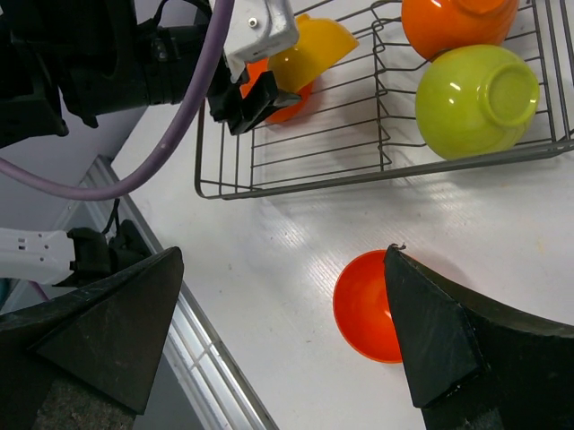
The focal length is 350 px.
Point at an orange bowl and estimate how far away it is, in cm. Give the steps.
Location: (361, 311)
Edge pixels: (356, 259), (371, 359)
Apparent size = sqrt((371 - 356)^2 + (359 - 259)^2) = 101 px
Actual size: about 10.4 cm
Depth = focal length * actual size / apparent size = 350 * 10.4 / 101 = 36.0 cm
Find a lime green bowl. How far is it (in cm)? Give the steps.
Location: (479, 91)
Edge pixels: (467, 46), (486, 153)
Apparent size = sqrt((486 - 467)^2 + (153 - 46)^2) = 109 px
Actual size: about 9.7 cm
Depth = focal length * actual size / apparent size = 350 * 9.7 / 109 = 31.1 cm
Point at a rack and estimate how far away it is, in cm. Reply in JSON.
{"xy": [355, 134], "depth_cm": 46.9}
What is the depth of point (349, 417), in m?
0.411
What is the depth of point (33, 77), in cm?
22.8
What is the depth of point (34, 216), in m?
0.764
